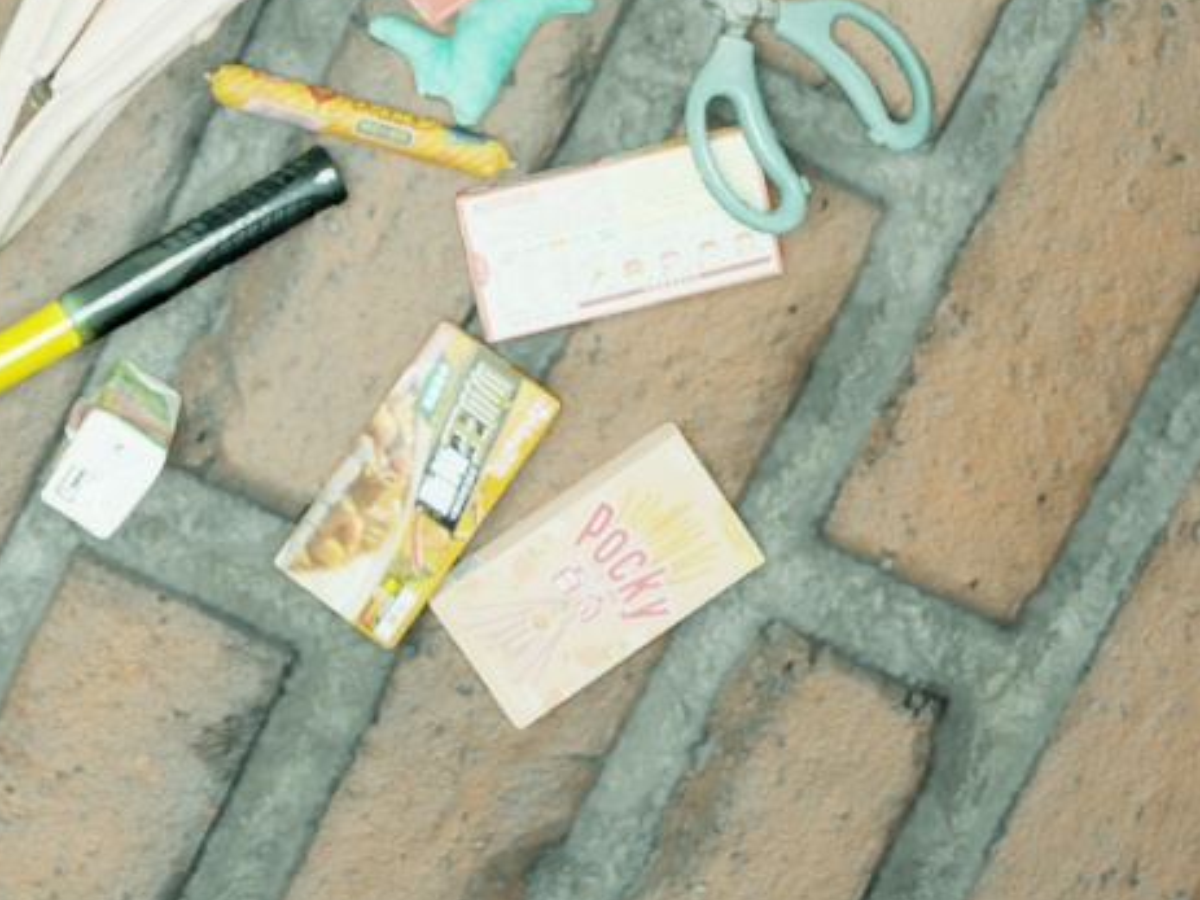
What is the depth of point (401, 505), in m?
1.20
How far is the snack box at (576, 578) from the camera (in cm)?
123.0
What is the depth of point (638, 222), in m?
1.20
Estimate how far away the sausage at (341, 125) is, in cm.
119.9
